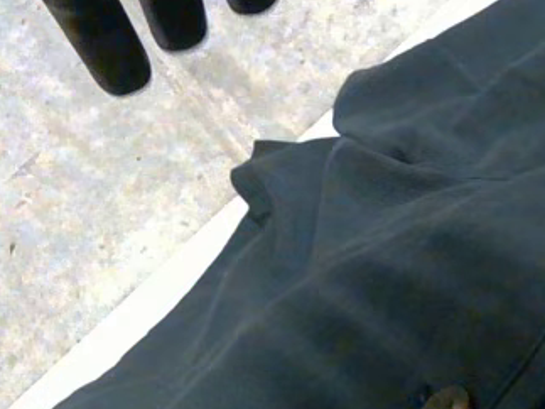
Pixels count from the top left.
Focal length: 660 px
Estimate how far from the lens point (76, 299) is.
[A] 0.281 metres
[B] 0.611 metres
B
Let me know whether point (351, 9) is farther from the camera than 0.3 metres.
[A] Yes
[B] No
A
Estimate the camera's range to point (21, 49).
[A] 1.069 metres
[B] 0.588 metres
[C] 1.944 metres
B
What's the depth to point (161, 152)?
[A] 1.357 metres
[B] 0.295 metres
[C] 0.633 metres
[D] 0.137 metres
C
